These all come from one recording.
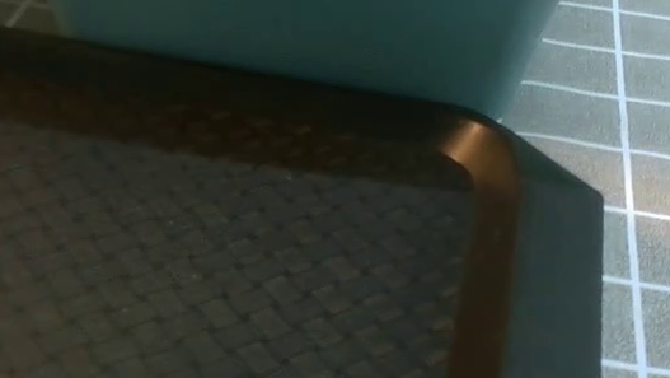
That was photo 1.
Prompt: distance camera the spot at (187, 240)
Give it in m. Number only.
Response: 0.358

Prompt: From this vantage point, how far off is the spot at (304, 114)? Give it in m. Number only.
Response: 0.413

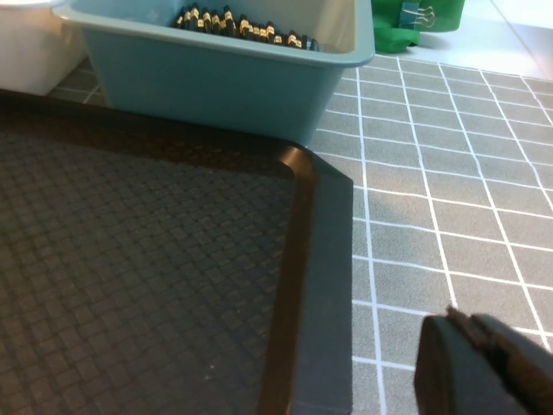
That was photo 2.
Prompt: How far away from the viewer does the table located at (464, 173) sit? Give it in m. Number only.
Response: 0.435

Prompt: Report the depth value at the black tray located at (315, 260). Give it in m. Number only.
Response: 0.282

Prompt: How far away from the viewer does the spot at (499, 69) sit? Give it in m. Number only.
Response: 0.632

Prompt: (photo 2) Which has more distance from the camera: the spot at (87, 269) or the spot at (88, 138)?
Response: spot at (88, 138)

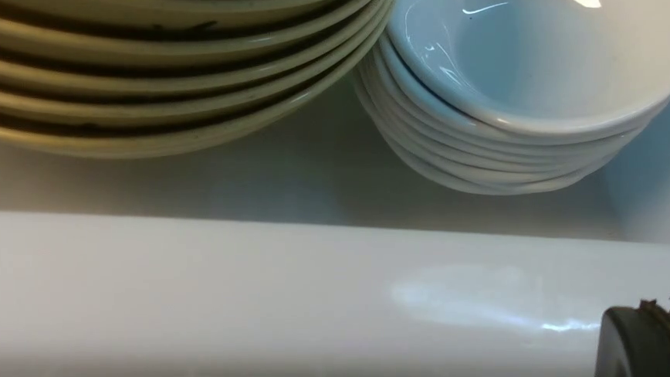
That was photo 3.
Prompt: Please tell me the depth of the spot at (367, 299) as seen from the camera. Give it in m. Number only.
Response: 0.149

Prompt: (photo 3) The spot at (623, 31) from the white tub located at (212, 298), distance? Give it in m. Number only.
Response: 0.249

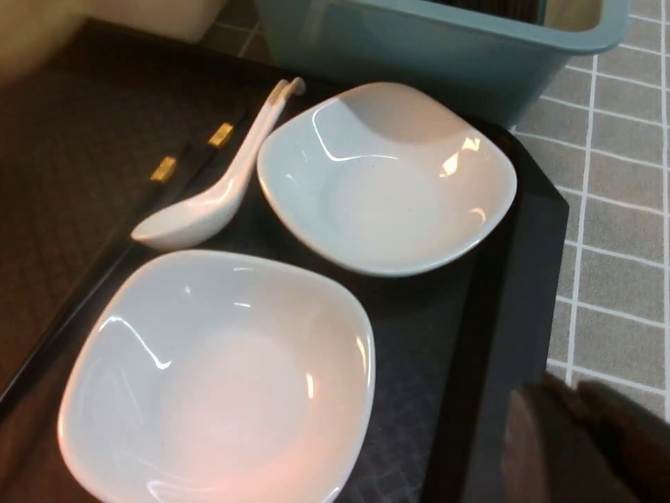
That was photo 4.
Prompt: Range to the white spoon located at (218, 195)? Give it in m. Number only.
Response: 0.349

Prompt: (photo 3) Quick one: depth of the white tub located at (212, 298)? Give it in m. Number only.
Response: 0.146

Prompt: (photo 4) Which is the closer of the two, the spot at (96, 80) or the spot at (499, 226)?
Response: spot at (499, 226)

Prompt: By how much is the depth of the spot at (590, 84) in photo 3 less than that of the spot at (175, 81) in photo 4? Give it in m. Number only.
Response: 0.127

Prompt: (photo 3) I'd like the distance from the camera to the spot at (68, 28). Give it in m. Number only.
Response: 0.206

